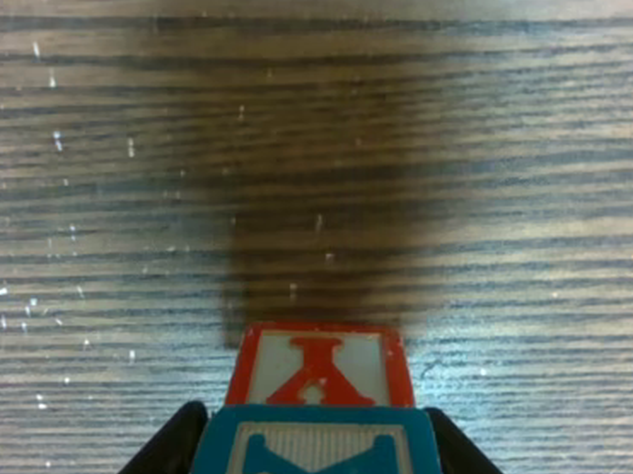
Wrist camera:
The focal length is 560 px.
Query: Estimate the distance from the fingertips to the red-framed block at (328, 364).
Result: Roughly 1.2 cm
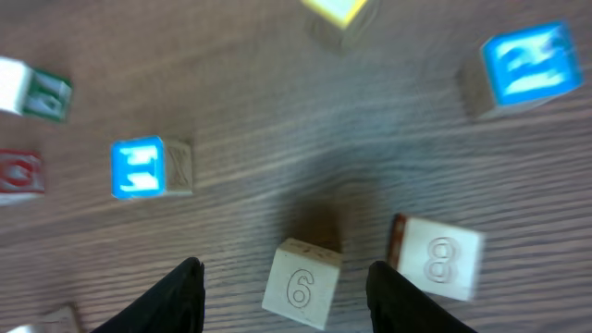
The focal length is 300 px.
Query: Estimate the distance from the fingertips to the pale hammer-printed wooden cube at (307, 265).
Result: Roughly 4.5 cm
